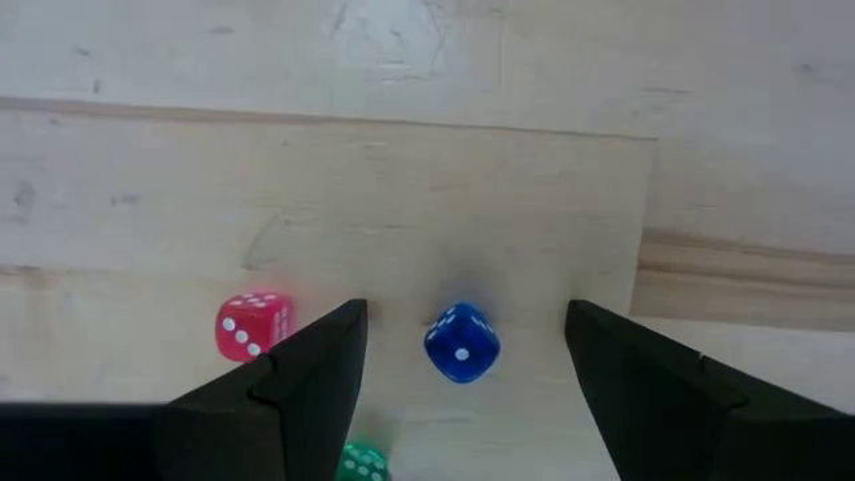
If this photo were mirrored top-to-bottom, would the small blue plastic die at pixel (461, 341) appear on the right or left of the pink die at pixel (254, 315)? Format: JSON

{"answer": "right"}

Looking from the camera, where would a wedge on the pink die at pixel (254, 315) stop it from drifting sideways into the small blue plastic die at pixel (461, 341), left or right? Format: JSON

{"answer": "right"}

